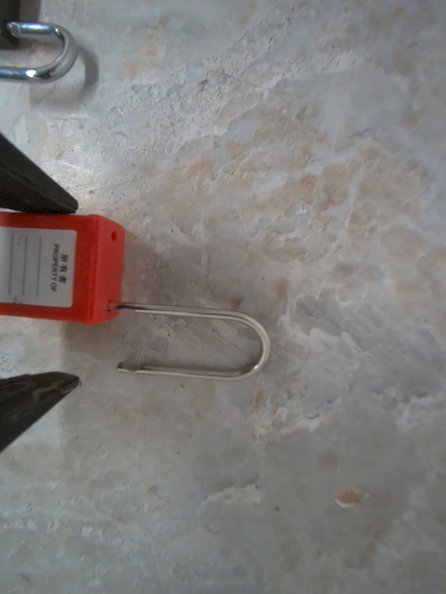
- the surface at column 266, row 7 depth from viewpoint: 4 in
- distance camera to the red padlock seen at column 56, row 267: 3 in
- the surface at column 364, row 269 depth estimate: 4 in
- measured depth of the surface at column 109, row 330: 4 in
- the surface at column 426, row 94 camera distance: 4 in
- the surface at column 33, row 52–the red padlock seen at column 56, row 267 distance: 4 in
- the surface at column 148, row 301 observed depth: 4 in
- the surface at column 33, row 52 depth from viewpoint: 4 in
